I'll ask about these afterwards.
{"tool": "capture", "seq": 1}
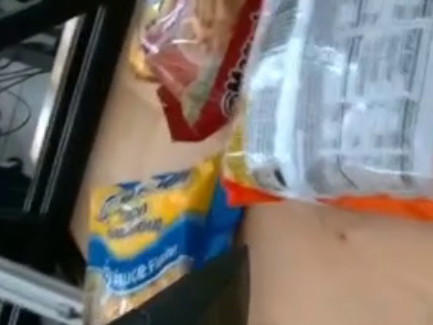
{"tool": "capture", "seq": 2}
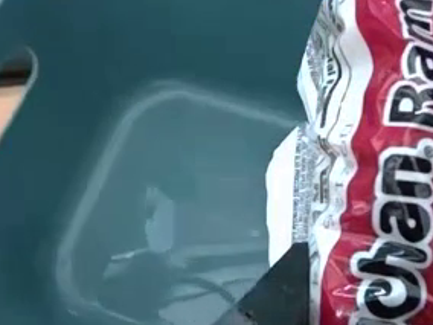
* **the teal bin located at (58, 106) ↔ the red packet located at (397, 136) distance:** 15.9 cm.
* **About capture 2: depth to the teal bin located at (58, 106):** 20.3 cm.
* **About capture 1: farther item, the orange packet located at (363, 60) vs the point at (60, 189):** The point at (60, 189).
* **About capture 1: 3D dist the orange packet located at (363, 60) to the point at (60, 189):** 35.6 cm.
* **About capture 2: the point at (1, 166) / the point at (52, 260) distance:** 4.6 cm.
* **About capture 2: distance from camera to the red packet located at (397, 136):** 6.9 cm.
